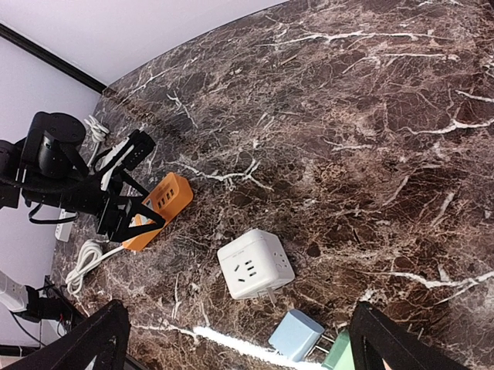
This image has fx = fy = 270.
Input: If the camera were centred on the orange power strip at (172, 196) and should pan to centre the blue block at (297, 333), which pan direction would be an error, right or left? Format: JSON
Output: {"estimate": "left"}
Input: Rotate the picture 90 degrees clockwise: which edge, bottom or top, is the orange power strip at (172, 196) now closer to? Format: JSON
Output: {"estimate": "top"}
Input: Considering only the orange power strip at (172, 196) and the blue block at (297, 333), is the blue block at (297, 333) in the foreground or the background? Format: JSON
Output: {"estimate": "the foreground"}
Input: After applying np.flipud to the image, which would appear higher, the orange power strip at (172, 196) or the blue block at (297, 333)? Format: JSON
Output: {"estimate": "the blue block"}
